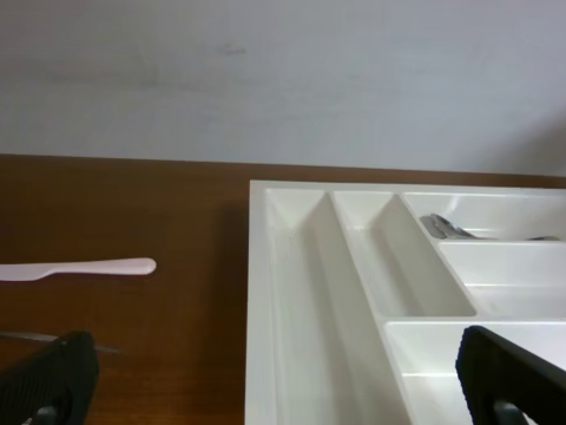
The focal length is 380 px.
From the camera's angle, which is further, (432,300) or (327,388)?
(432,300)

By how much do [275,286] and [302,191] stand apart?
0.391 ft

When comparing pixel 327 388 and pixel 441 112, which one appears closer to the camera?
pixel 327 388

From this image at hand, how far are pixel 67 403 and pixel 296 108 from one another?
546mm

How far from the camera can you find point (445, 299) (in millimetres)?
326

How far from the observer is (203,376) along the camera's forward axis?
0.278 meters

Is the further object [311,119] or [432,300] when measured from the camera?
[311,119]

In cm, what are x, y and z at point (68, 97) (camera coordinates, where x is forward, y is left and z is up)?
(55.9, 31.5, 17.0)

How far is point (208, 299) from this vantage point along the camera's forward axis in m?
0.347

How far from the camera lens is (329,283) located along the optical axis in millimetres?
389

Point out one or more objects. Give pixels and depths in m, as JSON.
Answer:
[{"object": "container", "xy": [303, 296], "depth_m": 0.376}, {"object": "knife", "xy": [61, 270], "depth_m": 0.363}]

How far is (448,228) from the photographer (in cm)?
45.9

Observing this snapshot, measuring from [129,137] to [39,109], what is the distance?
0.433ft

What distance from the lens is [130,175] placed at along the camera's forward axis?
1.820ft

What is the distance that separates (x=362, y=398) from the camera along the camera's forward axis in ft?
0.913

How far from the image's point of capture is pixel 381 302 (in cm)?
36.4

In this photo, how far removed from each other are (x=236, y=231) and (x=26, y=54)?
1.310 feet

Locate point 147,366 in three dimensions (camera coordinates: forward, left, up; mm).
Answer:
(282, 100, -114)
